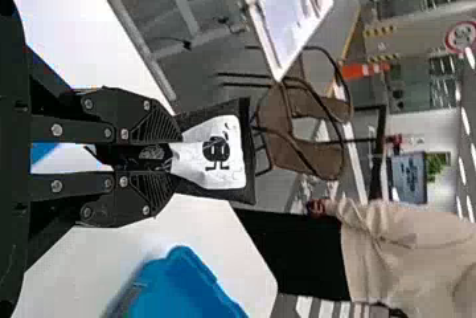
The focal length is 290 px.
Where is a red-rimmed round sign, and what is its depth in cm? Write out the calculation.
Location: (463, 37)
Edges: (457, 24), (469, 47)
Apparent size = √((469 − 457)² + (47 − 24)²) = 26 px
Real size ≈ 37.1 cm
Distance = focal length × real size ÷ apparent size = 290 × 37.1 ÷ 26 = 413.8 cm
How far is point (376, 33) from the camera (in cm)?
728.4
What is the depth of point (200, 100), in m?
1.731
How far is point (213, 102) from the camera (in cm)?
183.8
